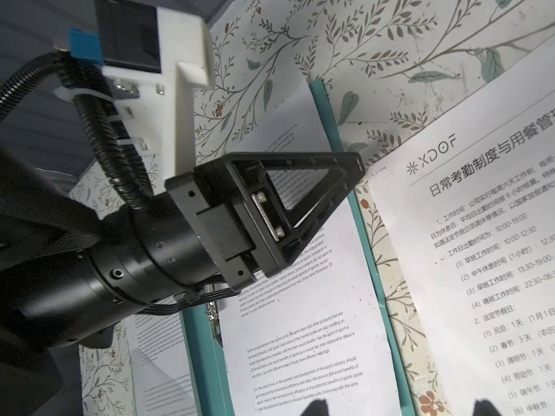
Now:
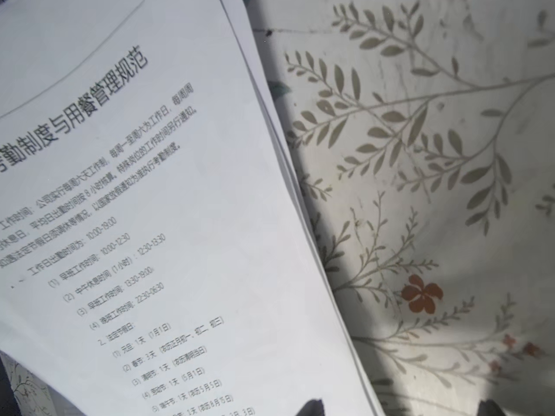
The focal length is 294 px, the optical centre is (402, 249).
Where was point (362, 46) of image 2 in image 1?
[402, 127]
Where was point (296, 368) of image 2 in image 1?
[360, 285]
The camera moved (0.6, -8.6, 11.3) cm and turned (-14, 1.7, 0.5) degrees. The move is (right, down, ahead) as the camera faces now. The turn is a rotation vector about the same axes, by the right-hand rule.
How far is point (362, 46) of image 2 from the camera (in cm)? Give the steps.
Same point in image 1: (402, 127)
Lens distortion: small, but non-square pixels can throw off triangulation
Depth by eye ≈ 9.8 cm
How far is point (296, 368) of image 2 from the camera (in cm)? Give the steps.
Same point in image 1: (360, 285)
Lens distortion: small, but non-square pixels can throw off triangulation
Depth by eye ≈ 14.0 cm
